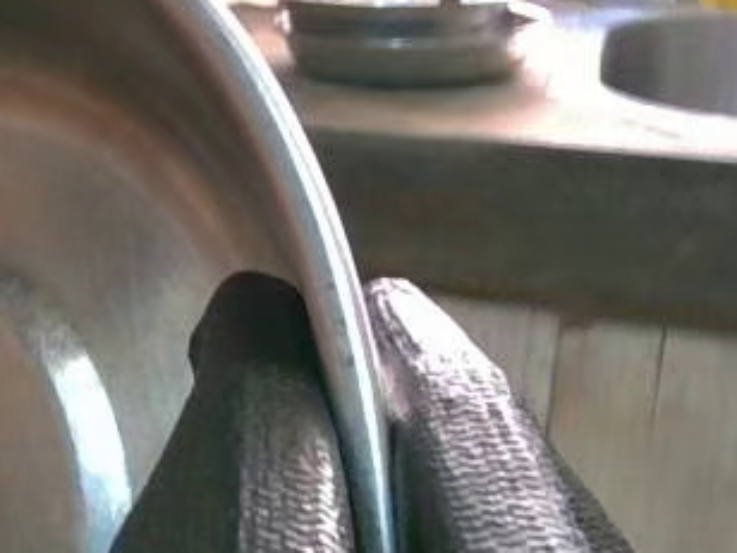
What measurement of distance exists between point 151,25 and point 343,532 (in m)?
0.062

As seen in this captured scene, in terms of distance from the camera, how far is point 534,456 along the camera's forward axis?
70 millimetres

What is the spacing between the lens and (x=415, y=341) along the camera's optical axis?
0.081m

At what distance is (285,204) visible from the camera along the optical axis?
79 millimetres

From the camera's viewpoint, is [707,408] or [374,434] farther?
[707,408]

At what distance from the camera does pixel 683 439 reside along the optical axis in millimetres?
527

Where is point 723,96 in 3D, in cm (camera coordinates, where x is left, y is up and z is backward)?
(-31.2, 16.1, -90.8)

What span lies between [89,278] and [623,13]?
0.791m

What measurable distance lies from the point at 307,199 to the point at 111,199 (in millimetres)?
62

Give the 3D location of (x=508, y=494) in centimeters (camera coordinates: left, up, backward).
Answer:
(-0.9, -1.4, -6.7)

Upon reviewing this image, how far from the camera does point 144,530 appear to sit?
0.063m

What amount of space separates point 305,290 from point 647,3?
88.6cm

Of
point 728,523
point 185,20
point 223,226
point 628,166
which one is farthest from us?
point 728,523

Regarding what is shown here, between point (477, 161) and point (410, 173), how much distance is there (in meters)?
0.033

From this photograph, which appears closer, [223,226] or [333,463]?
[333,463]

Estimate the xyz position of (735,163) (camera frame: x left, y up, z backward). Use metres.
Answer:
(-0.157, 0.049, -0.443)

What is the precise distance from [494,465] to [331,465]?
0.036 ft

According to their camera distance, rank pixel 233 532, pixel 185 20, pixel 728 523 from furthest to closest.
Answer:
1. pixel 728 523
2. pixel 185 20
3. pixel 233 532

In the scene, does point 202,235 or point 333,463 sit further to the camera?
point 202,235

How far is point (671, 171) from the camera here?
0.452 meters

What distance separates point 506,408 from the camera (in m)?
0.074

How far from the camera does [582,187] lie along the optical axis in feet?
1.524

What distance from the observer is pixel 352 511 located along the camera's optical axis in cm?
7.0
